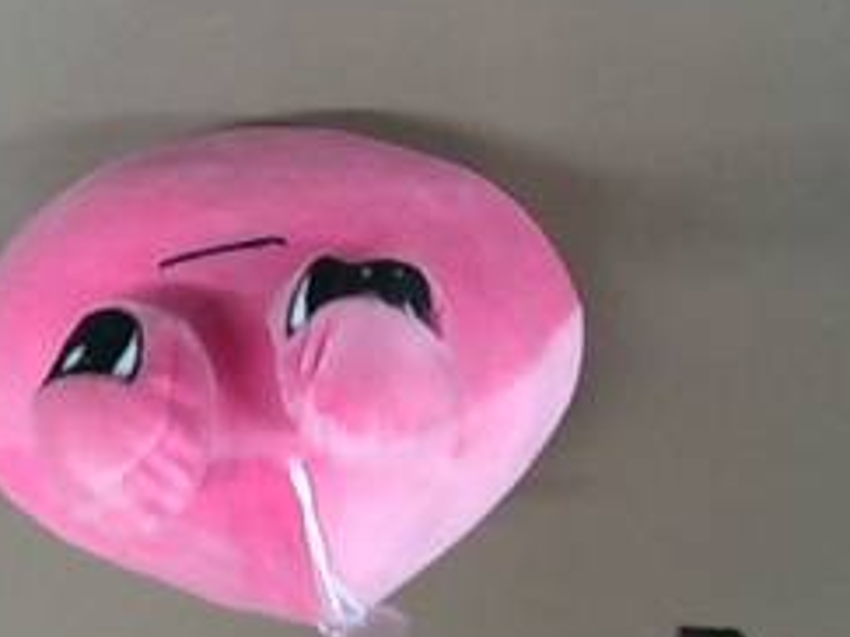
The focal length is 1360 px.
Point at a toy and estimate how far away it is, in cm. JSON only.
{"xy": [302, 355], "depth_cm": 31.5}
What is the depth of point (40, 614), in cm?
53.3
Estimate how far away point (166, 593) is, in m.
0.529
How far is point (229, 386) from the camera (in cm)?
35.5
